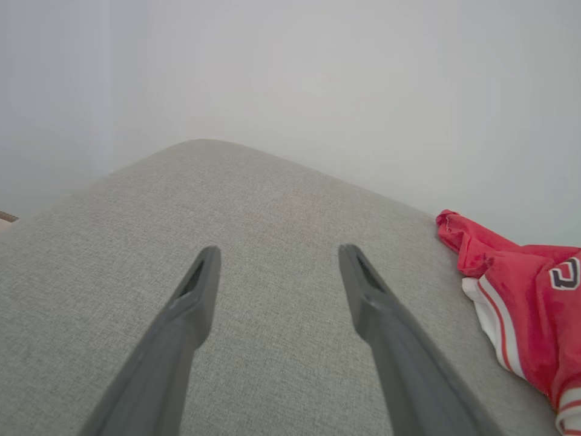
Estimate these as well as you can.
please estimate depth for the garment
(in millimeters)

Approximately 235 millimeters.

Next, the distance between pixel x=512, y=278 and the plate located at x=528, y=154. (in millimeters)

I can't see the plate here.

